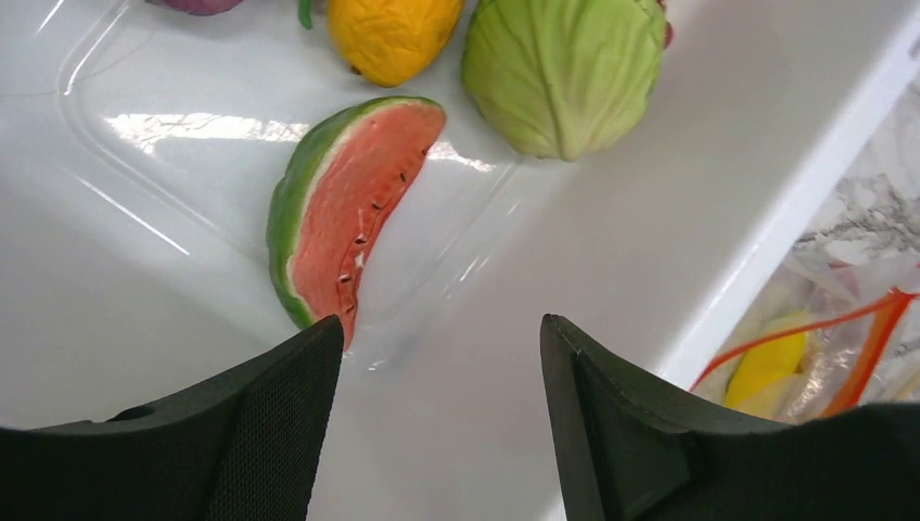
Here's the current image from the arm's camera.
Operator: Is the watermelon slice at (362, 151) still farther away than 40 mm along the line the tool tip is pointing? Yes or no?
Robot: yes
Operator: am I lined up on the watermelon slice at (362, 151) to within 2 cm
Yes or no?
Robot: no
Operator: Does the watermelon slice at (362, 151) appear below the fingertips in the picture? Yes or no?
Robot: no
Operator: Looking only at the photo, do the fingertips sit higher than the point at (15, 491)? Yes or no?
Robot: yes
